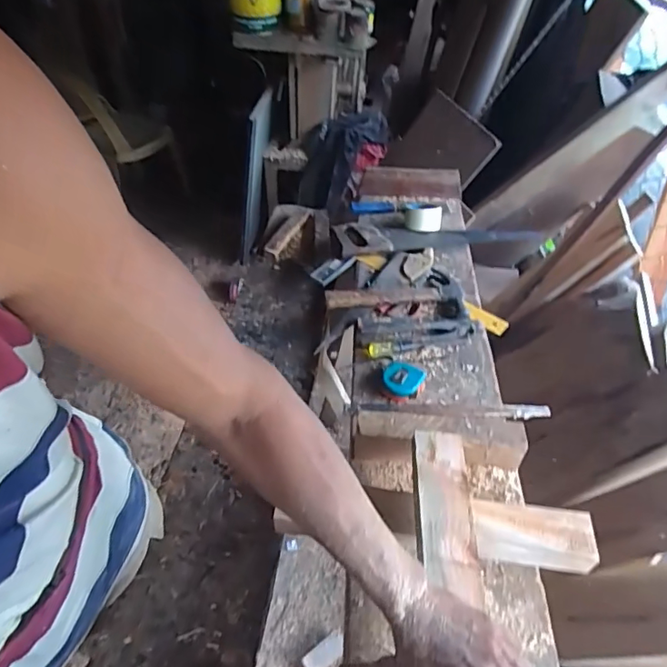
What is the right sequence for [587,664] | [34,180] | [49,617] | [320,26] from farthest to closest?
1. [320,26]
2. [587,664]
3. [49,617]
4. [34,180]

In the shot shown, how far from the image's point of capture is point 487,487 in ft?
2.574

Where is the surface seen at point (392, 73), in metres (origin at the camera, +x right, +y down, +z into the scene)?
(0.284, -1.262, 2.523)

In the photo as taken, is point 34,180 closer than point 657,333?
Yes

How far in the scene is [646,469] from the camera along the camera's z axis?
113.2cm

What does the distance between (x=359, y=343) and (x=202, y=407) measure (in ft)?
2.035

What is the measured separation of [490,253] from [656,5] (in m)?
0.942

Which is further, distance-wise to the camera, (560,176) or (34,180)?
(560,176)

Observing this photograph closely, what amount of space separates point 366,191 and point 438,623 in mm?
1043

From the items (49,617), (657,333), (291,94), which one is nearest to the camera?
(49,617)

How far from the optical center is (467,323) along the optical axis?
3.291ft

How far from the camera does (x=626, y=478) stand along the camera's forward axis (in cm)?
115.7

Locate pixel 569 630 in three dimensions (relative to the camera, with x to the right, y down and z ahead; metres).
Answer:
(0.506, 0.636, 1.116)

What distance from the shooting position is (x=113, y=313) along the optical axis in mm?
283

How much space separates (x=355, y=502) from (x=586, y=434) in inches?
39.38

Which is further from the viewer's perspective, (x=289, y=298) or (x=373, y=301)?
(x=289, y=298)

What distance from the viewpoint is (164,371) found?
0.329 metres

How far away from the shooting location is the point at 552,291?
1.600m

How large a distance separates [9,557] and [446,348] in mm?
764

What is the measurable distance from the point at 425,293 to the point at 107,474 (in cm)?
69.2

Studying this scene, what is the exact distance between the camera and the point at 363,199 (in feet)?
4.310

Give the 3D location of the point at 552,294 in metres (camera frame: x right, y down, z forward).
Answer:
(0.673, -0.118, 1.597)

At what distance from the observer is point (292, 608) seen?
1352 mm
